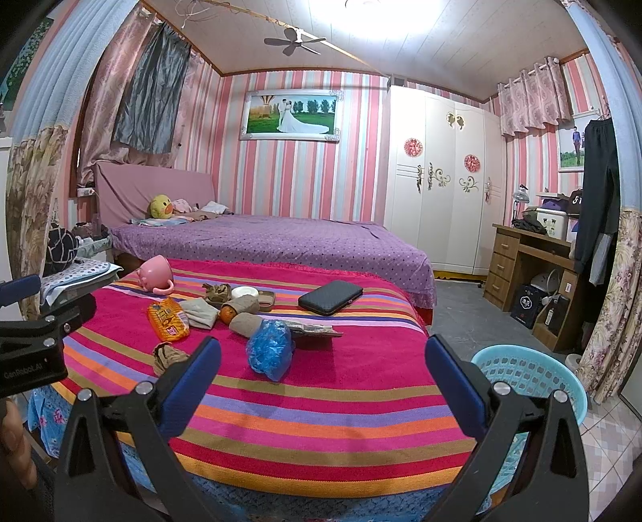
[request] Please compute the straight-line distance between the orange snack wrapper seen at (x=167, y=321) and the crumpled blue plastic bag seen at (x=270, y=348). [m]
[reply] 0.206 metres.
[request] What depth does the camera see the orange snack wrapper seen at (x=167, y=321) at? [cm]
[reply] 33.9 centimetres.
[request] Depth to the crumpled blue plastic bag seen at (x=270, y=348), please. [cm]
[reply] 26.5 centimetres.
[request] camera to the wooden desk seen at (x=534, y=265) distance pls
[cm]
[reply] 158.8 centimetres.
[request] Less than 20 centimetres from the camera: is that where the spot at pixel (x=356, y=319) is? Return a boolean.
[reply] False
